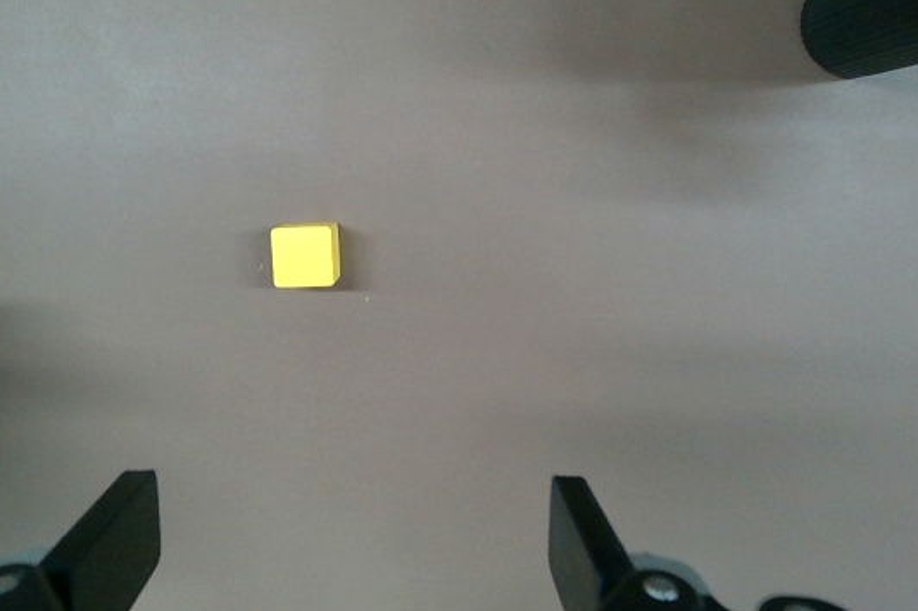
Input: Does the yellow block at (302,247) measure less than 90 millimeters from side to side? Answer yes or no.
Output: Yes
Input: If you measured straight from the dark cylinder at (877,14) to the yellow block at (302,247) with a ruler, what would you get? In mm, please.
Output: Around 443 millimeters
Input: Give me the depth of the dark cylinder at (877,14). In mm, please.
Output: Around 448 millimeters
